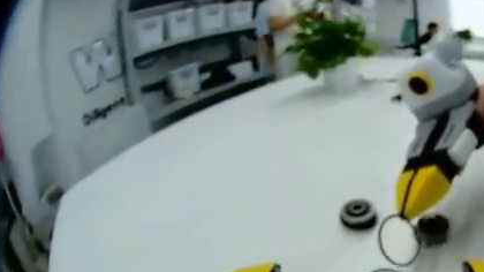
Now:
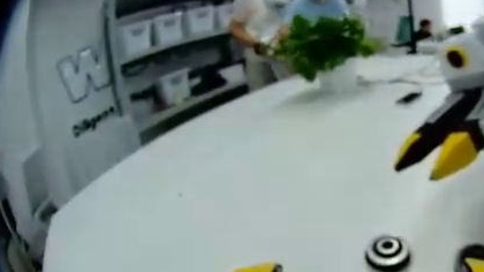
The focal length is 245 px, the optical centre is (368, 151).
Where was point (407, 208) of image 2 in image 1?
[382, 183]
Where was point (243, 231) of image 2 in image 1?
[244, 198]
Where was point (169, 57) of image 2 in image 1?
[181, 51]
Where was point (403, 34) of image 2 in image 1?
[408, 36]
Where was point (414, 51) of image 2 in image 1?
[418, 53]
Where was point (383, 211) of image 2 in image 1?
[361, 185]
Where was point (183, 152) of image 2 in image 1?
[194, 138]
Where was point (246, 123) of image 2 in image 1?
[252, 115]
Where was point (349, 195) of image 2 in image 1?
[335, 172]
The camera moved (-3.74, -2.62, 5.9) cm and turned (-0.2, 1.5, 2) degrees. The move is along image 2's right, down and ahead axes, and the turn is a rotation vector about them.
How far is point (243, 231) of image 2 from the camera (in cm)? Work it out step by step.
Match in image 1: (244, 198)
Lens distortion: too large to triangulate
Depth by eye ≈ 28.4 cm
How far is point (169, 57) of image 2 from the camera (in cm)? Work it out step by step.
Match in image 1: (181, 51)
Lens distortion: too large to triangulate
Depth by eye ≈ 175.5 cm
